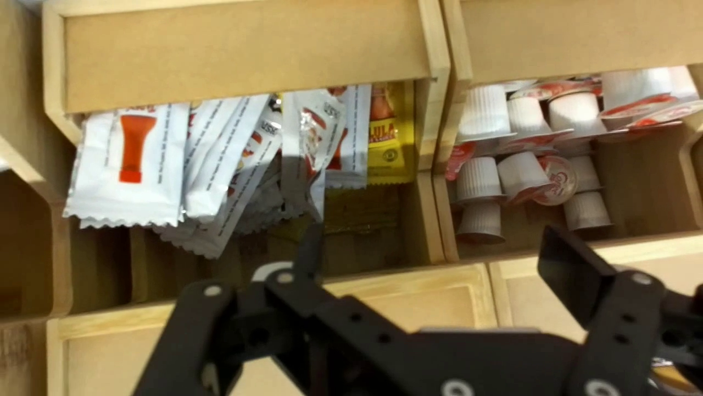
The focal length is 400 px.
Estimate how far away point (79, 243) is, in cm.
18.3
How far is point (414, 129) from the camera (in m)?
0.21
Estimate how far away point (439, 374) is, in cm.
7.2
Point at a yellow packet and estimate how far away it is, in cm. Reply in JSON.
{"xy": [391, 125], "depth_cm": 20.7}
